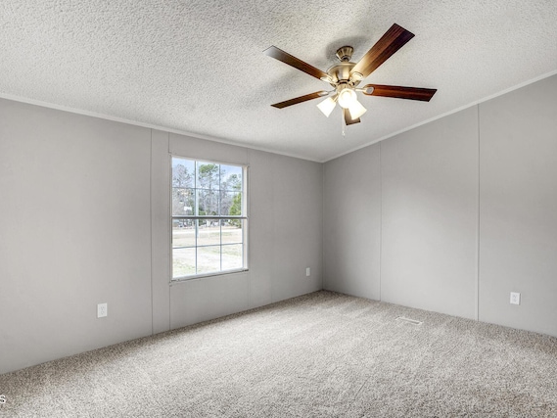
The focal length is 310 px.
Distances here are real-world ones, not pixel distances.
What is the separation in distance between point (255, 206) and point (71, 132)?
212 centimetres

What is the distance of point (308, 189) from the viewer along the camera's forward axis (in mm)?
4910

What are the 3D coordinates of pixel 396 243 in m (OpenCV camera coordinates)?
(1.61, 0.46, 4.17)

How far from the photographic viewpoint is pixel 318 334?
125 inches

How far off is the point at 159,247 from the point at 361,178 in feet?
9.59

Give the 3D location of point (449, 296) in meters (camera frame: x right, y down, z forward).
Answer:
(2.07, 1.05, 3.71)

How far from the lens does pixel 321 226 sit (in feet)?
16.8

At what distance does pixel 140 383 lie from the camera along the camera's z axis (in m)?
2.28

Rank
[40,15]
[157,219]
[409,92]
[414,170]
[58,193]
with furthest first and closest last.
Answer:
[414,170] → [157,219] → [58,193] → [409,92] → [40,15]

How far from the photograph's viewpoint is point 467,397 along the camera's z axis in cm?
205

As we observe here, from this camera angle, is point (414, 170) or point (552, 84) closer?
point (552, 84)

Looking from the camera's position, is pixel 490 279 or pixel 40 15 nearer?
pixel 40 15

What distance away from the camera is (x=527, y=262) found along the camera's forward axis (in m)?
3.16

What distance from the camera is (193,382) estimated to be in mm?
2289

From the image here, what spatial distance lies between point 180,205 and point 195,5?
7.12 feet

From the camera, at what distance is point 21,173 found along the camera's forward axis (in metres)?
2.52

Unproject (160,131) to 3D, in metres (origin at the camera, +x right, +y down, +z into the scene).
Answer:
(-1.24, -0.81, 3.30)

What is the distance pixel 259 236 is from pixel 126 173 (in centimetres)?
180

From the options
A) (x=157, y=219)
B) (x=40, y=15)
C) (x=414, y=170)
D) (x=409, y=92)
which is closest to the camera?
(x=40, y=15)

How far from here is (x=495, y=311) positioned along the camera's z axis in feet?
11.0

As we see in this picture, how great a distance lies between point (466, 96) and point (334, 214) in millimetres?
2395

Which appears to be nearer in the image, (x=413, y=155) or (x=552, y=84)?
(x=552, y=84)

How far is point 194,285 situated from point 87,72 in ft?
7.43
